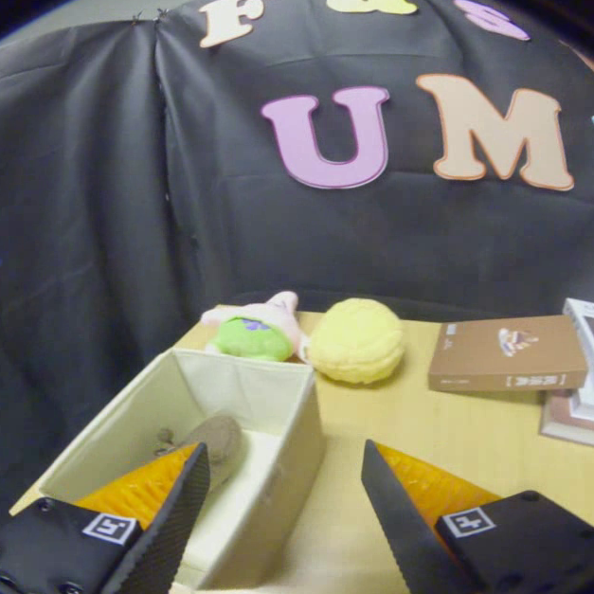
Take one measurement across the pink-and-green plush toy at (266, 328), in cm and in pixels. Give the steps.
True size ≈ 15.6 cm
Opposite edges: (213, 338), (297, 323)
Size in pixels = √((297 - 213)² + (338 - 323)²) = 85 px
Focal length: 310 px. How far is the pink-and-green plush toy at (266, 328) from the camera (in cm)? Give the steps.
Distance from the camera = focal length × true size / size in pixels = 310 × 15.6 / 85 = 56.9 cm
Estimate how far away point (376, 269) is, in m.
0.753
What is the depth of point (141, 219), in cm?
74.9
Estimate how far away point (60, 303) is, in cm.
63.4
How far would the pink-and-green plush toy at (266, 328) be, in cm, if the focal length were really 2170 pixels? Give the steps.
Distance from the camera = focal length × true size / size in pixels = 2170 × 15.6 / 85 = 398.3 cm
